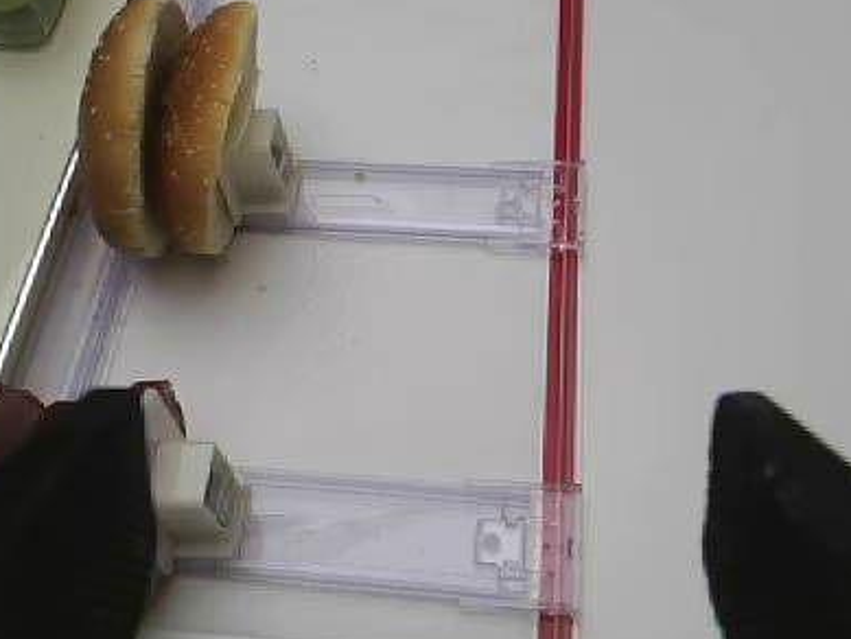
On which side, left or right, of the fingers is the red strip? Right.
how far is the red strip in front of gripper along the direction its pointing Approximately 9.0 inches.
